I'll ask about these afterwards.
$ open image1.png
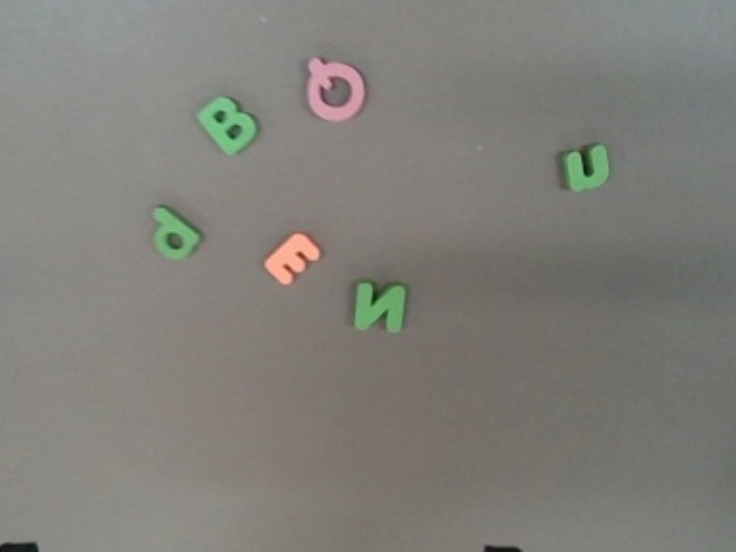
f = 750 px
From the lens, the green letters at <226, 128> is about 0.442 meters away.
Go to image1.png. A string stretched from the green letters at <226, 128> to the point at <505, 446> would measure 0.285 meters.
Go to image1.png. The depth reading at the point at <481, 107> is 0.449 meters.
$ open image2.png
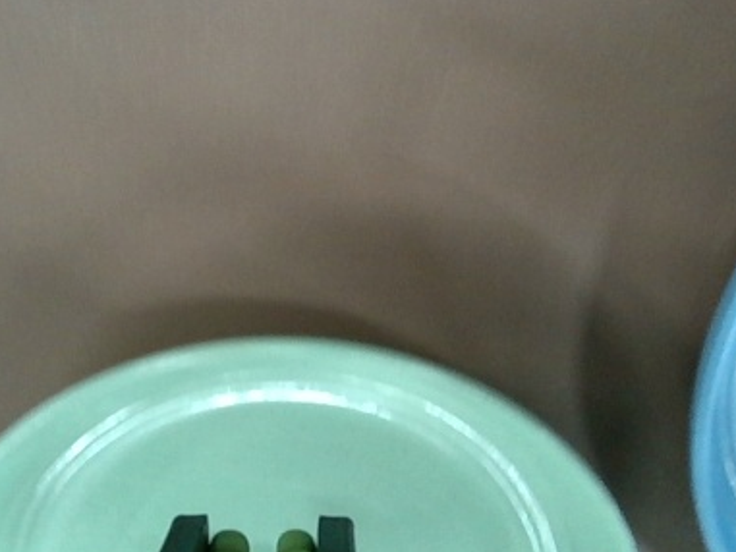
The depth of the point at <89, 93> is 0.175 meters.
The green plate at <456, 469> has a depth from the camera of 0.202 meters.
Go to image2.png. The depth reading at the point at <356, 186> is 0.187 meters.
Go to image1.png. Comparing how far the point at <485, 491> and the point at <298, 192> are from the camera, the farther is the point at <485, 491>.
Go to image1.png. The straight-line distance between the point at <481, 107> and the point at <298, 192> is 0.120 meters.
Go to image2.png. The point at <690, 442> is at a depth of 0.196 meters.
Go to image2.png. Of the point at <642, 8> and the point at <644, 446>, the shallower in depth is the point at <642, 8>.
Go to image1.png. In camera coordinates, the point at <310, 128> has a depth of 0.449 meters.
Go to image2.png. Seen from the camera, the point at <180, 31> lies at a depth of 0.172 meters.
